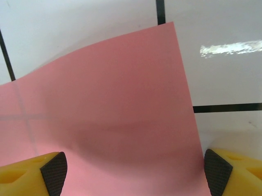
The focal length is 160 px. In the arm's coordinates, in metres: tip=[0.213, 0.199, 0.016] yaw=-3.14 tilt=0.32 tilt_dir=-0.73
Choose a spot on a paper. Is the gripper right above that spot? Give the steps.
Paper: at (114, 102)
Where the gripper would land: (137, 151)
Error right in the picture ≈ -0.013 m
Error up in the picture ≈ 0.032 m
Picture right, in the arm's axes = (cos(yaw), sin(yaw)) = (cos(-3.14), sin(-3.14)) = (-1.000, -0.002)
Picture up, in the arm's axes = (-sin(yaw), cos(yaw)) = (0.002, -1.000)
Move = error right × picture right + error up × picture up = -0.013 × (-1.000, -0.002) + 0.032 × (0.002, -1.000) = (0.013, -0.032) m
Target = tip + move = (0.213, 0.199) + (0.013, -0.032) = (0.226, 0.167) m
Length of the move = √(0.013² + (-0.032)²) = 0.035 m
Lined up (within 0.02 m)? 0.035 ≥ 0.02, so no
